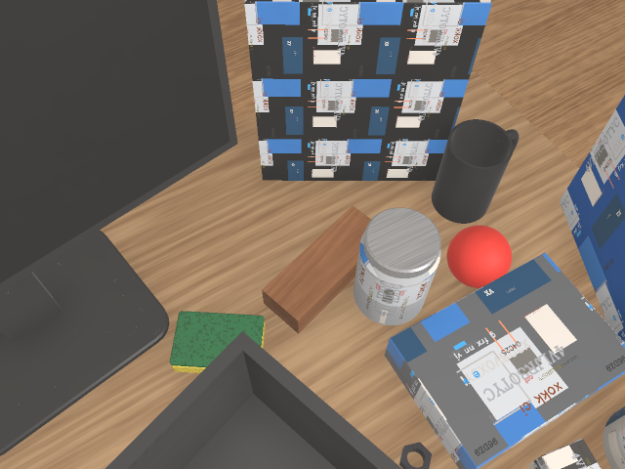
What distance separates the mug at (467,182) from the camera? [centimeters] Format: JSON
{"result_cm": 64.5}
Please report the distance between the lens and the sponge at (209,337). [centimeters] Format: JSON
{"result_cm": 60.6}
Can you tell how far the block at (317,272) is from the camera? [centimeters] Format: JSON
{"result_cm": 63.7}
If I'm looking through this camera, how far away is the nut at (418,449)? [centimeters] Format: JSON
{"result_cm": 56.5}
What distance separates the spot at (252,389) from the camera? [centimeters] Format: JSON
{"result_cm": 58.6}
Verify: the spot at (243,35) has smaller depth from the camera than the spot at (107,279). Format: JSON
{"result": false}
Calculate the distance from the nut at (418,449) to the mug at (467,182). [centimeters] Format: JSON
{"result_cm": 27.5}
